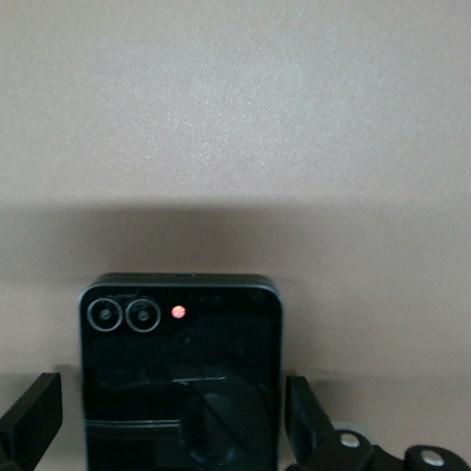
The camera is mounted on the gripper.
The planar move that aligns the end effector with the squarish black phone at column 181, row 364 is 4 millimetres to the right and 21 millimetres up.
